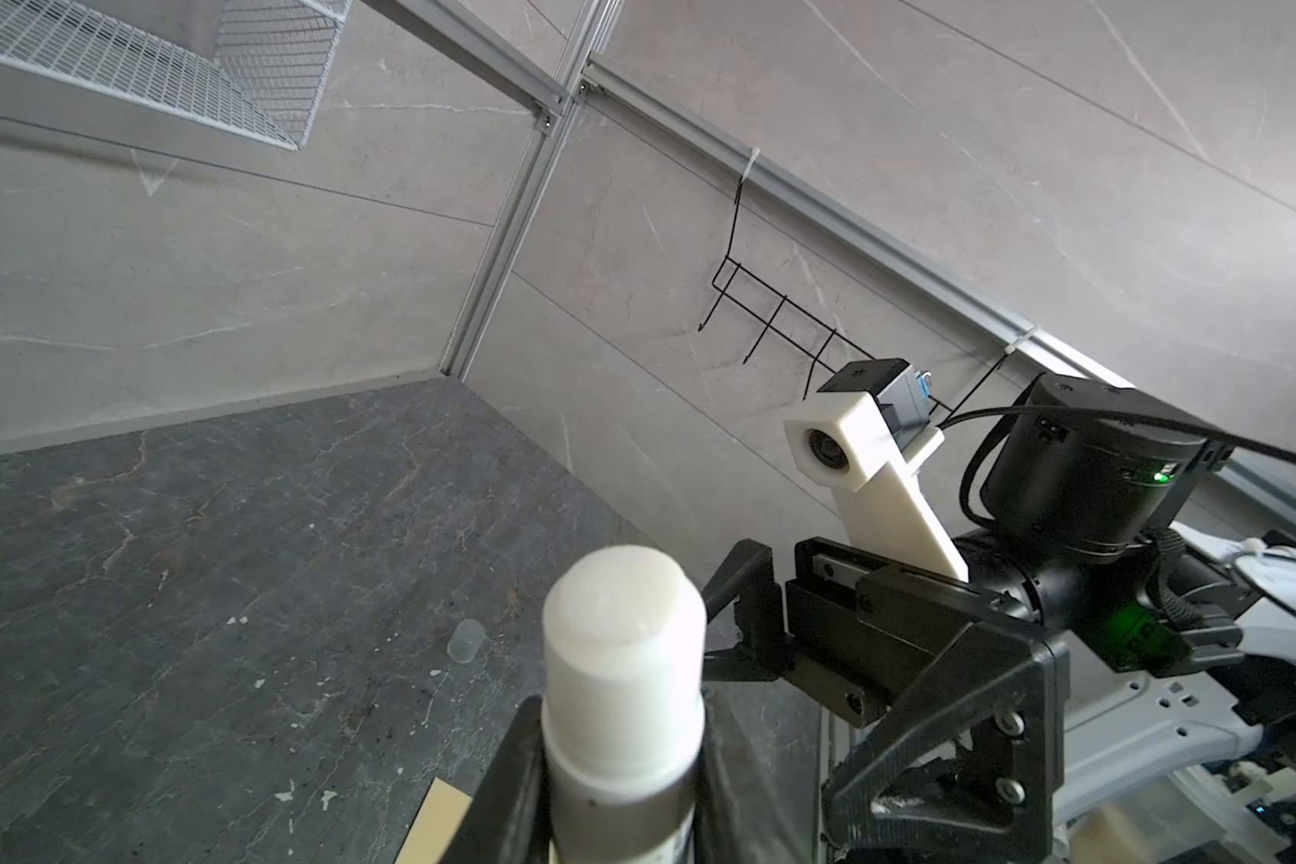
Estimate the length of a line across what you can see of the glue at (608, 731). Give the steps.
Physical size ≈ 2.3 cm
Edges: (542, 731), (703, 733)
Apparent size = √((703 − 542)² + (733 − 731)²) = 161 px
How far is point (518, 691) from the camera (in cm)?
45.9
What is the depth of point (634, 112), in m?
0.71
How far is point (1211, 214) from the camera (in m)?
0.52
